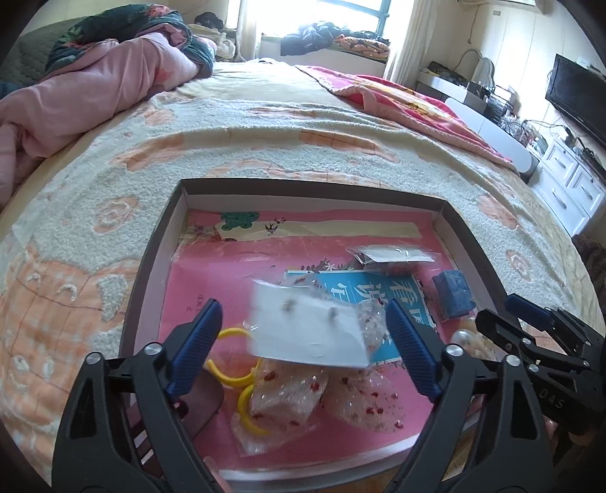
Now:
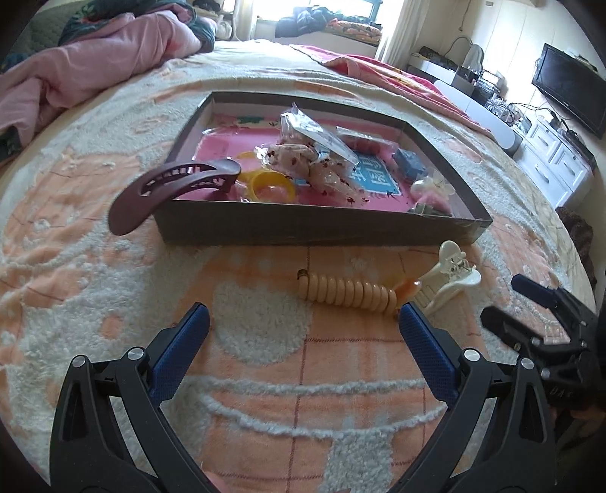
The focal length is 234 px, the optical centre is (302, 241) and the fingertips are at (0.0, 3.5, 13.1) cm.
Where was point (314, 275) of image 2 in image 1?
out of view
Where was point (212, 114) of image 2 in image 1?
[187, 211]
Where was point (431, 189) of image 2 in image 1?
[477, 347]
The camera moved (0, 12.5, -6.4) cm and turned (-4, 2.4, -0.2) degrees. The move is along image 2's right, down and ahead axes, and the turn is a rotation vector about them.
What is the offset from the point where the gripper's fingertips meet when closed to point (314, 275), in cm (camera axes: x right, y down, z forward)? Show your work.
Match in image 1: out of view, so can't triangulate
Depth by eye ≈ 13.3 cm
Right of the camera = (x - centre x) × depth / focal length = (314 - 302) × 13.3 / 234 = 0.7 cm
Down from the camera = (y - centre y) × depth / focal length = (275 - 241) × 13.3 / 234 = 1.9 cm
From the fingertips = (right, down, depth) - fingertips = (0.7, 1.9, 13.3) - (0.0, 3.5, 13.1) = (0.7, -1.6, 0.2) cm
Would the fingertips close on that exact spot? maybe
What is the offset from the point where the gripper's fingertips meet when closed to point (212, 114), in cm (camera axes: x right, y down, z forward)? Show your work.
Match in image 1: (187, 211)
Lens distortion: too large to triangulate
Depth by eye ≈ 26.1 cm
Right of the camera ≈ -11.9 cm
Down from the camera ≈ -16.9 cm
From the fingertips = (right, down, depth) - fingertips = (-11.9, -16.9, 26.1) - (0.0, 3.5, 13.1) = (-11.9, -20.4, 13.0) cm
Would the fingertips close on that exact spot? no
